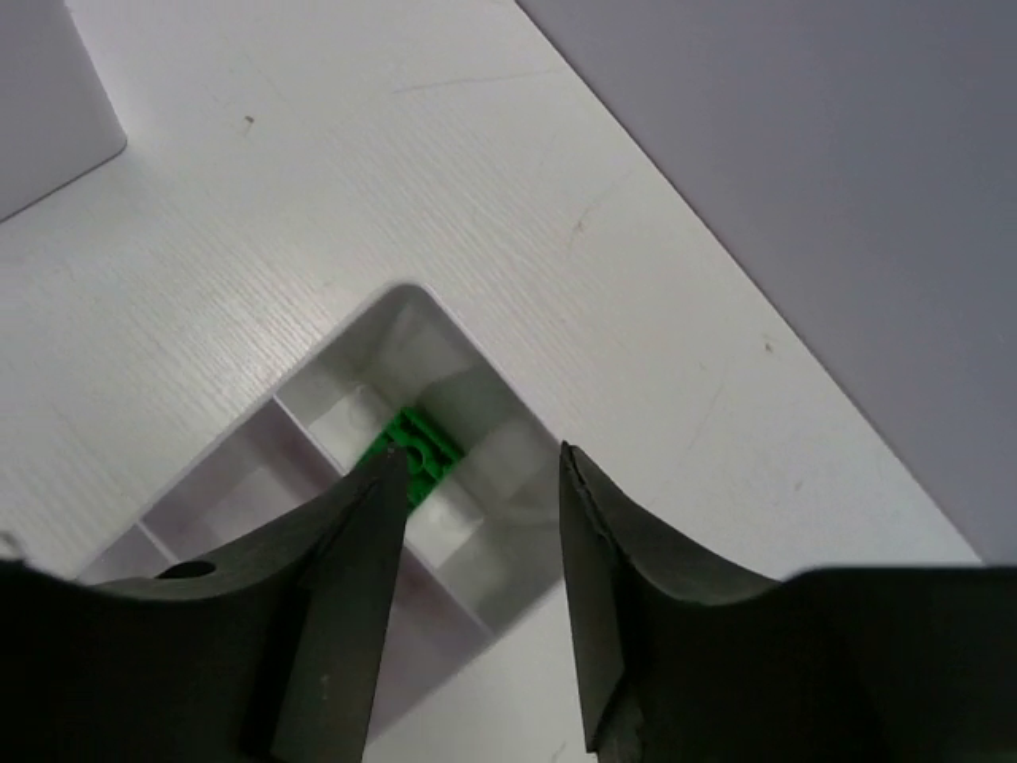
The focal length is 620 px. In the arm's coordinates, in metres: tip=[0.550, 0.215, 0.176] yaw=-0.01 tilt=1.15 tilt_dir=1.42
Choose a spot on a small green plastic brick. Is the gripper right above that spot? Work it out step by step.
Small green plastic brick: pixel (426, 455)
Going straight down, the gripper lands at: (400, 499)
Gap right in the picture ~ 0.005 m
Gap up in the picture ~ 0.016 m
Picture right, in the arm's axes = (cos(yaw), sin(yaw)) = (cos(-0.01), sin(-0.01)) = (1.000, -0.010)
Picture up, in the arm's axes = (-sin(yaw), cos(yaw)) = (0.010, 1.000)
Move = gap right * picture right + gap up * picture up = 0.005 * (1.000, -0.010) + 0.016 * (0.010, 1.000) = (0.005, 0.016) m
New position = tip + move = (0.550, 0.215) + (0.005, 0.016) = (0.555, 0.231) m
Length of the move = sqrt(0.005**2 + 0.016**2) = 0.017 m
Lined up (within 0.02 m)? 0.017 < 0.02, so yes
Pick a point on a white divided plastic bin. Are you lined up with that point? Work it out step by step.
White divided plastic bin: pixel (426, 337)
Going straight down, the gripper lands at: (400, 499)
Gap right in the picture ~ -0.008 m (as if seen from straight overhead; perspective puts the point's pixel right of the landing spot)
Gap up in the picture ~ 0.042 m
Picture right, in the arm's axes = (cos(yaw), sin(yaw)) = (cos(-0.01), sin(-0.01)) = (1.000, -0.010)
Picture up, in the arm's axes = (-sin(yaw), cos(yaw)) = (0.010, 1.000)
Move = gap right * picture right + gap up * picture up = -0.008 * (1.000, -0.010) + 0.042 * (0.010, 1.000) = (-0.008, 0.042) m
New position = tip + move = (0.550, 0.215) + (-0.008, 0.042) = (0.542, 0.257) m
Length of the move = sqrt((-0.008)**2 + 0.042**2) = 0.043 m
Lined up (within 0.02 m)? 0.043 >= 0.02, so no
